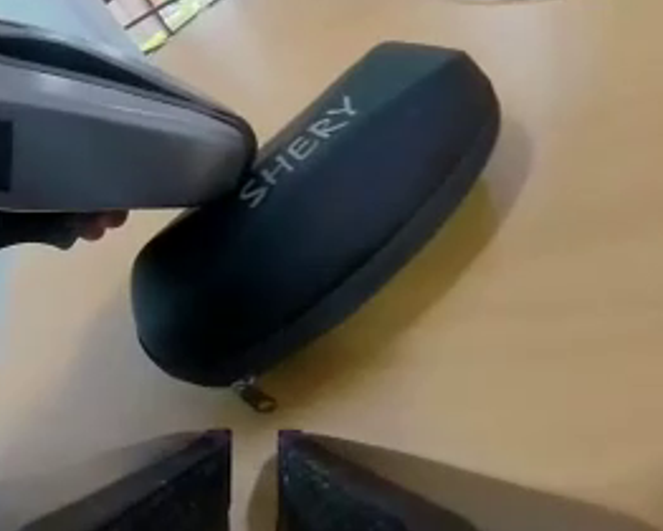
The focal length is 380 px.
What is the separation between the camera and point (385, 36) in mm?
258

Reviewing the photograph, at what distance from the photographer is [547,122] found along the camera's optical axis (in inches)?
6.18

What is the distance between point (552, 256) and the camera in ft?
0.408

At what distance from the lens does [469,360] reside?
0.381 ft

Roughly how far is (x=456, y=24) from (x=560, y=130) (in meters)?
0.133

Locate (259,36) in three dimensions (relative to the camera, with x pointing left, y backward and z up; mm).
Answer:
(72, -377, 254)

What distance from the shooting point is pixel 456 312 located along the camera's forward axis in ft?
0.415

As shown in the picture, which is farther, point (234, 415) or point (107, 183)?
point (234, 415)

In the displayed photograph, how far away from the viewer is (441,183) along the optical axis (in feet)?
0.379

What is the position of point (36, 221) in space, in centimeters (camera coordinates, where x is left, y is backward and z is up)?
(11.6, -12.3, 1.7)

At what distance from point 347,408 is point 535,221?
92 mm

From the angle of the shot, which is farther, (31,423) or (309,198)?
(31,423)

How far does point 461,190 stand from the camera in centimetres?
12.1

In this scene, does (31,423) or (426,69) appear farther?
(31,423)

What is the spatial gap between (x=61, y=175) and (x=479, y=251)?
0.132m

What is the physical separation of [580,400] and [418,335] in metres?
0.052

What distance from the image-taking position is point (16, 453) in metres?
0.153

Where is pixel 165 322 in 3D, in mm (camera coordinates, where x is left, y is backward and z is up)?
(48, -105, -18)

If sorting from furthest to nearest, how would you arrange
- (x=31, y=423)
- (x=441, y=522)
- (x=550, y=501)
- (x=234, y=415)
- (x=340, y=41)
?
(x=340, y=41), (x=31, y=423), (x=234, y=415), (x=550, y=501), (x=441, y=522)

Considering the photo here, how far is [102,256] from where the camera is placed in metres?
0.231

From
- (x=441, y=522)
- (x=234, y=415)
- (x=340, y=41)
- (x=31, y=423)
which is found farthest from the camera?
(x=340, y=41)

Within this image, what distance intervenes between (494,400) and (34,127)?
138mm

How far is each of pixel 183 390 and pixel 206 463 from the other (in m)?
0.068
